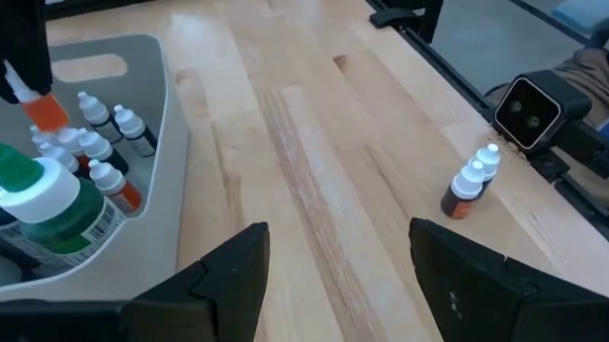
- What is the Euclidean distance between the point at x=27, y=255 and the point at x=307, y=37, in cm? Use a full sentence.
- The direct distance between the point at x=27, y=255 and the point at x=307, y=37 works out to 33.2 cm.
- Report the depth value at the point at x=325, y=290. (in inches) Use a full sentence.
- Relative to the camera, the point at x=325, y=290 sits at a depth of 7.7 in.
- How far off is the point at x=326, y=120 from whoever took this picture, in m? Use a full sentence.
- The depth of the point at x=326, y=120 is 0.290 m.
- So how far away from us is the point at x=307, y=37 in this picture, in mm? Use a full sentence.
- The point at x=307, y=37 is at a depth of 383 mm.
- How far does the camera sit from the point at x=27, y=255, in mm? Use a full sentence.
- The camera is separated from the point at x=27, y=255 by 185 mm.
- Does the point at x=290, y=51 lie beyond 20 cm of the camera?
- Yes
